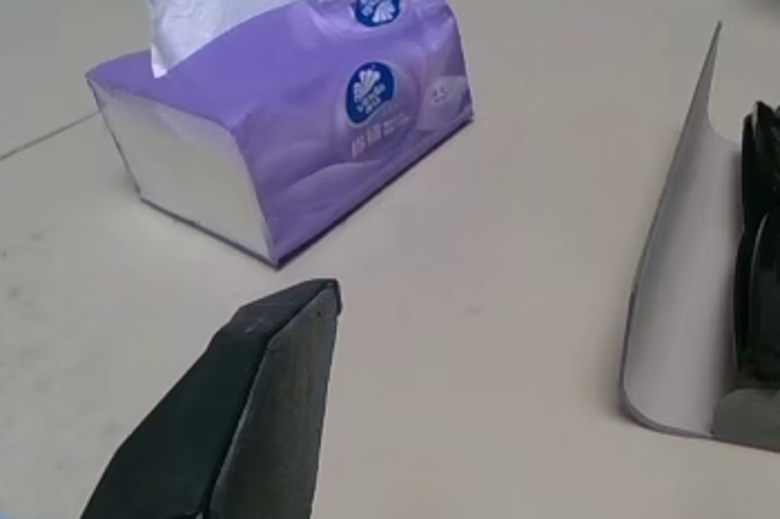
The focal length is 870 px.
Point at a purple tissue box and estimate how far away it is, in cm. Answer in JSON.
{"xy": [268, 134], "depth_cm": 29.9}
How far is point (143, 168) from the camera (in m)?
0.35
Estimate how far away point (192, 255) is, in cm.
33.7
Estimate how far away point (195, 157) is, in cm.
31.4
